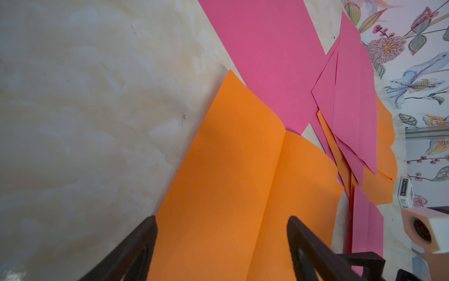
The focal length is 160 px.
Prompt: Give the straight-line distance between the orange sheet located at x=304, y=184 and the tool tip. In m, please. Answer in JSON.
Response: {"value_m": 0.135}

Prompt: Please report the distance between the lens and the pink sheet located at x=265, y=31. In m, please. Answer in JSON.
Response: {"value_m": 0.196}

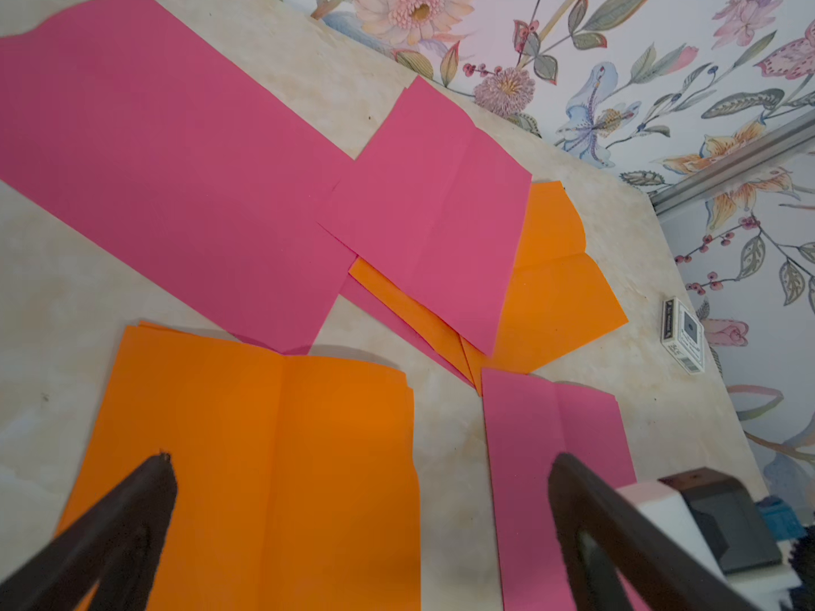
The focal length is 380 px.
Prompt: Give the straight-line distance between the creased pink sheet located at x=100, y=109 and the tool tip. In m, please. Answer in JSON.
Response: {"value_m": 0.315}

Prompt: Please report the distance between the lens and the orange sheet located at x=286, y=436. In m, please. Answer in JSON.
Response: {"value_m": 0.251}

